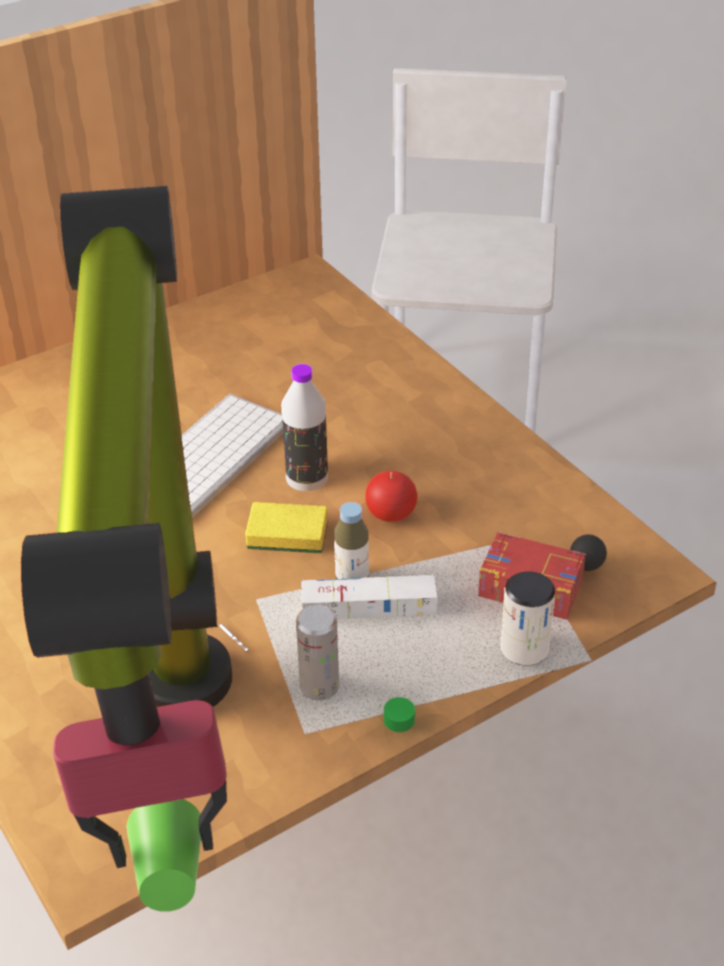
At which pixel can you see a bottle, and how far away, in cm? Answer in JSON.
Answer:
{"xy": [352, 543], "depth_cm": 194.4}

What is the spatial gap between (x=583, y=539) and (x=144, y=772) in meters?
0.99

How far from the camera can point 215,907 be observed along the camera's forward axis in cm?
262.8

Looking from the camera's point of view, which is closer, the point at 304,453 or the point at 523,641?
the point at 523,641

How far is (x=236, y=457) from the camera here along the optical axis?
2.21 m

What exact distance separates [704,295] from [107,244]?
3.11 metres

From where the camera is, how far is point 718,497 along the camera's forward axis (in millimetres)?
3485

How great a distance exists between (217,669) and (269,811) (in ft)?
0.72

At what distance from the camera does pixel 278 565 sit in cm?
204.8

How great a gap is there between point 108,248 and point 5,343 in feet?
3.68

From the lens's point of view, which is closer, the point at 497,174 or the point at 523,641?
the point at 523,641

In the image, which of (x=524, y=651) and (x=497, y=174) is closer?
(x=524, y=651)

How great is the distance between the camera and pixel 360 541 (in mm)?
1946

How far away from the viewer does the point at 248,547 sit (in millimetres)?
2072

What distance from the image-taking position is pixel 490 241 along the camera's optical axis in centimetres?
354.4

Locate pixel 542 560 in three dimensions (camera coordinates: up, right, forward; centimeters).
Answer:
(-11.0, 25.5, 197.0)

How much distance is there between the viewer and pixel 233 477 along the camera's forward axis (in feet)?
7.18

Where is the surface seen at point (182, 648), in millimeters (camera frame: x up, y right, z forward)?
(-212, -230, 1786)

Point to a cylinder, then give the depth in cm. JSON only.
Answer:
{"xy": [399, 714], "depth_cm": 180.5}
